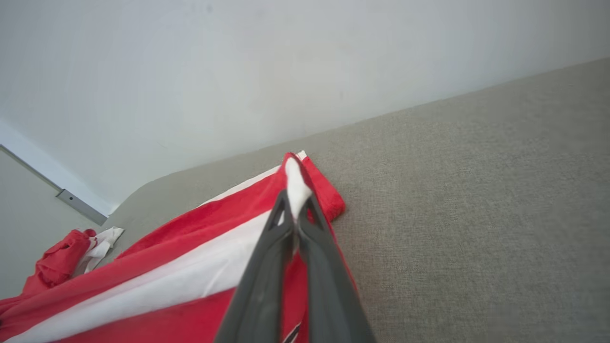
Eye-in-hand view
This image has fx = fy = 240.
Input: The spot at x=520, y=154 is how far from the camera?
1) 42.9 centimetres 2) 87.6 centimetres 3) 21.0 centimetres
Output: 3)
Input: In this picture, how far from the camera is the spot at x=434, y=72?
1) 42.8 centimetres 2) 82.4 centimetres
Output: 1)
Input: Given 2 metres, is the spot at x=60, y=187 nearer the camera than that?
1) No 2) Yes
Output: 2)
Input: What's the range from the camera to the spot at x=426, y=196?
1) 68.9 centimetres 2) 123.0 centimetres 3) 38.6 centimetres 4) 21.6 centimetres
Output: 4)
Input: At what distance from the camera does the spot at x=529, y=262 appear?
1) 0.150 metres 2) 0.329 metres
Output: 1)
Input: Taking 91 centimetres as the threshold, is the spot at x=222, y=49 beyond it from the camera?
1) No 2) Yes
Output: 1)
